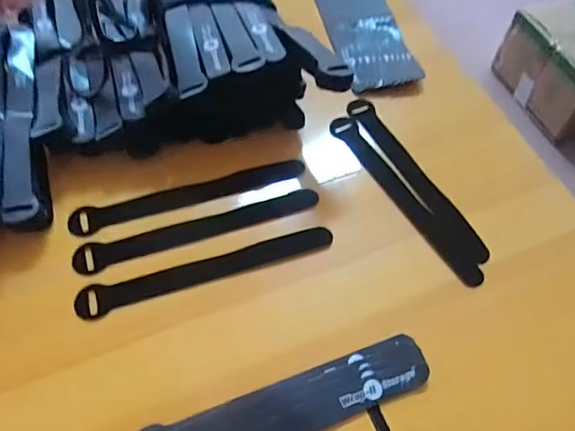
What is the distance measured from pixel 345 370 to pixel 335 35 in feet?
1.184

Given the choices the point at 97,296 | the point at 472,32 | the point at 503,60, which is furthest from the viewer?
the point at 472,32

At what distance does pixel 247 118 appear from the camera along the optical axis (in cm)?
43.8

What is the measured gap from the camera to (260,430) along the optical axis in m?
0.315

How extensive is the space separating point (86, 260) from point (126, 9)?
0.258 metres

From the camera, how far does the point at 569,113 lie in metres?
1.065

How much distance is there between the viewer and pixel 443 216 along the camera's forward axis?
15.56 inches

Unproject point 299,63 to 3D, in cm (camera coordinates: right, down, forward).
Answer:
(1.1, -13.1, 41.6)

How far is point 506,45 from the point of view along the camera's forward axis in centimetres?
118.1

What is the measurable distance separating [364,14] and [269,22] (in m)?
0.172

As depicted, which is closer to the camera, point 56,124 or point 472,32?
point 56,124

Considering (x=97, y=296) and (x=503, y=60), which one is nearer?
(x=97, y=296)

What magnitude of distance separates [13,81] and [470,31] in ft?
6.138

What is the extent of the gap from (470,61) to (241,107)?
1756 millimetres

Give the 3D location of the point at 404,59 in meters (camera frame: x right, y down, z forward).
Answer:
(0.124, -0.163, 0.500)

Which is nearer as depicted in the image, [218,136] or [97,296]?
[97,296]

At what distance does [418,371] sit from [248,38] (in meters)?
0.293

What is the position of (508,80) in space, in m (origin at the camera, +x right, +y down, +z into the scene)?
(0.574, -0.347, 1.219)

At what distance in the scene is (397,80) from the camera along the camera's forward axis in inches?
19.03

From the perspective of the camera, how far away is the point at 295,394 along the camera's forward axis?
1.063 ft

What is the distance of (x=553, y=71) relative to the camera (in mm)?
1077

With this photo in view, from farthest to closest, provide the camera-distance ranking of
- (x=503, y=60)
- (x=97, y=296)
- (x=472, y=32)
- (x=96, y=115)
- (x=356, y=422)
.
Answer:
(x=472, y=32) → (x=503, y=60) → (x=96, y=115) → (x=97, y=296) → (x=356, y=422)

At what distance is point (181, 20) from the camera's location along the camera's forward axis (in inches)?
16.37
